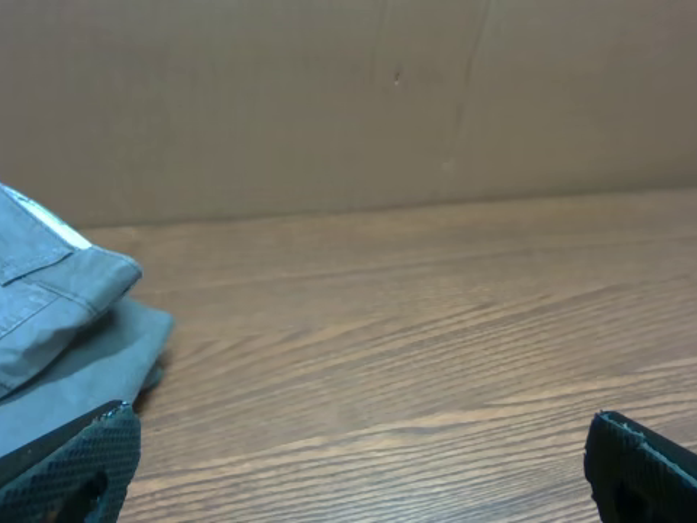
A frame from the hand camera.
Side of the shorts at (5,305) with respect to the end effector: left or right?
Left, judging by the image.
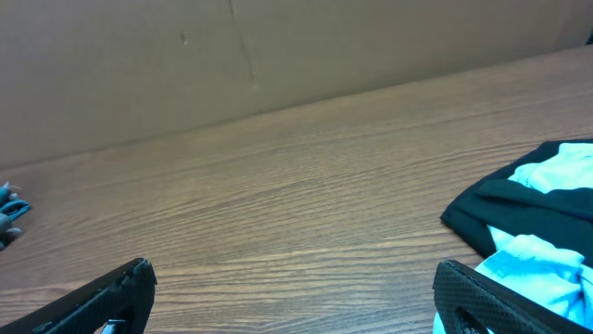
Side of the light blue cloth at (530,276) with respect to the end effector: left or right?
Right, judging by the image.
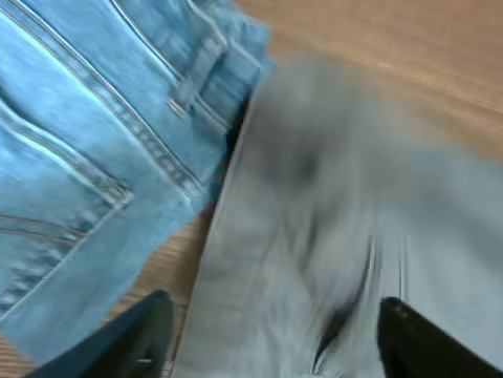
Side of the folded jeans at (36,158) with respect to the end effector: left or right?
Left, judging by the image.
